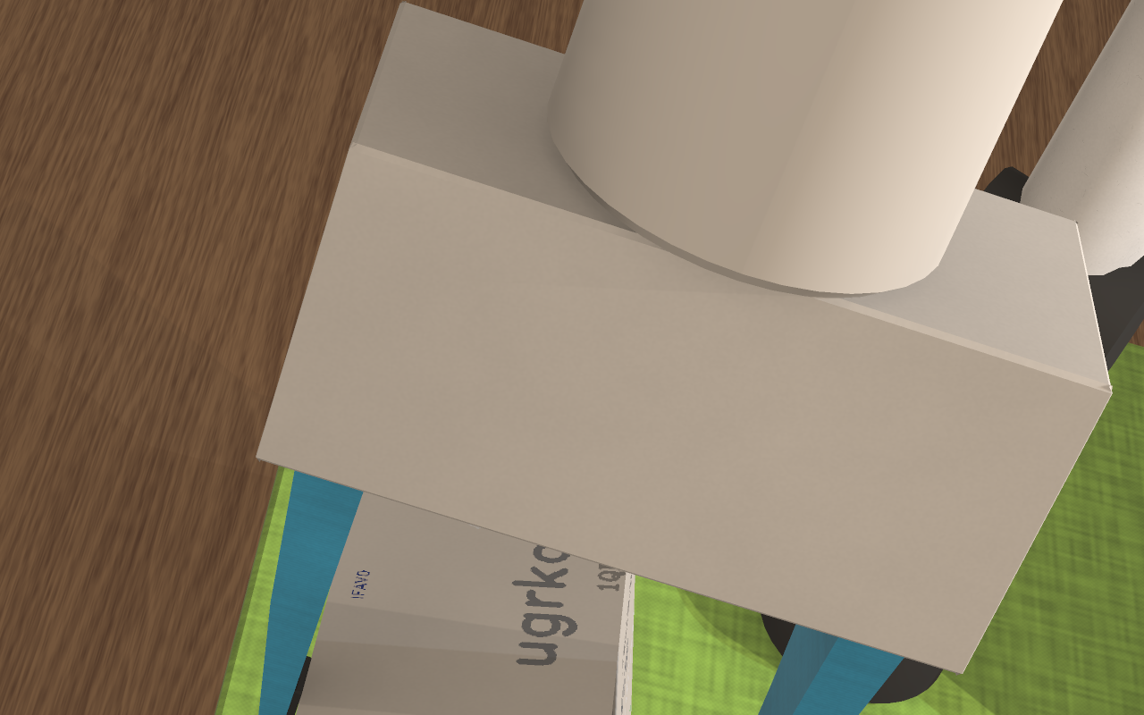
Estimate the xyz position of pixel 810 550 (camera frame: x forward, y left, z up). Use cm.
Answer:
(39.6, -3.9, -3.2)

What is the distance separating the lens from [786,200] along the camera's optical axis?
35.5cm

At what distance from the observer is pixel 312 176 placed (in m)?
2.41

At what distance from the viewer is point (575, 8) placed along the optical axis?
107.57 inches

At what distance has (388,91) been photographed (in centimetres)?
38.1

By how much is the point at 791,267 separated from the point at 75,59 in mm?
2159

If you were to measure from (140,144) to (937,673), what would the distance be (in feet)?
5.33

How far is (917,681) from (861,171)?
1.788 ft

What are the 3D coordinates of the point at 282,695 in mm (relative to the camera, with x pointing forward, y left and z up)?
(448, 54, -63)

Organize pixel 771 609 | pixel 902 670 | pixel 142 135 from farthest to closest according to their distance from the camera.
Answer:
pixel 142 135, pixel 902 670, pixel 771 609

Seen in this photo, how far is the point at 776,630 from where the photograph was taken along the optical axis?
0.88 m

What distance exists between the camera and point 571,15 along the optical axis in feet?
8.93

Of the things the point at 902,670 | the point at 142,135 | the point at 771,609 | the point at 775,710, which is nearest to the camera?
the point at 771,609

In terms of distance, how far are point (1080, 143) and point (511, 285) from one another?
40.2cm

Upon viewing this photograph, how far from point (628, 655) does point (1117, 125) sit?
0.937ft

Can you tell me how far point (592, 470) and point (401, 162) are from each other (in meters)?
0.06

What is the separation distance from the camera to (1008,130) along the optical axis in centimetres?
279.9

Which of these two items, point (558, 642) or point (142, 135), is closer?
point (558, 642)

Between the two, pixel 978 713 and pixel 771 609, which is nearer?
pixel 771 609

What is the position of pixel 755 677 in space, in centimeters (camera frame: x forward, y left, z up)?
(87.2, -6.7, -11.7)

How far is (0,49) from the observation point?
7.911 feet

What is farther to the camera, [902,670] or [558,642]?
[902,670]

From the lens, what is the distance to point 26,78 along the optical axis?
2.39m
